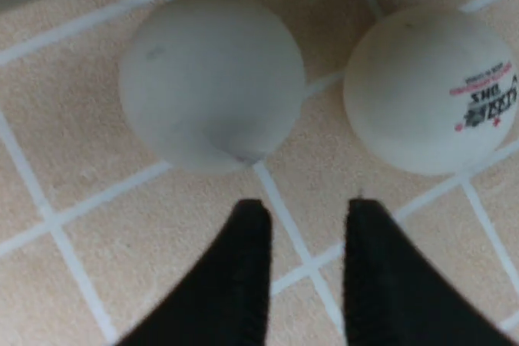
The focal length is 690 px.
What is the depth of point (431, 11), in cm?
15.7
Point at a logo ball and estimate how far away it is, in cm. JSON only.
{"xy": [428, 90], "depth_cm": 14.5}
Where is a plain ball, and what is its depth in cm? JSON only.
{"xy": [213, 85], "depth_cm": 13.5}
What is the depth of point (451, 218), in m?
0.183
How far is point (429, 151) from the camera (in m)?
0.150
